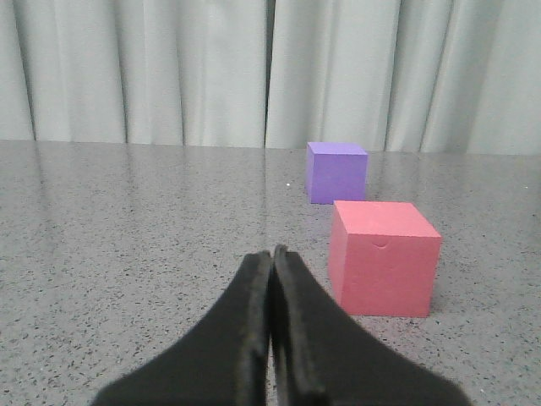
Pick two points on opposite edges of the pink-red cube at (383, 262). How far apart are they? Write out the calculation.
Physical size ≈ 8.0 cm
Edges: (382, 314), (386, 202)
Size in pixels = √((386 − 382)² + (314 − 202)²) = 112 px
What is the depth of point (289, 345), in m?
0.080
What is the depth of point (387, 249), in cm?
26.3
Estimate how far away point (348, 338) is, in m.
0.073
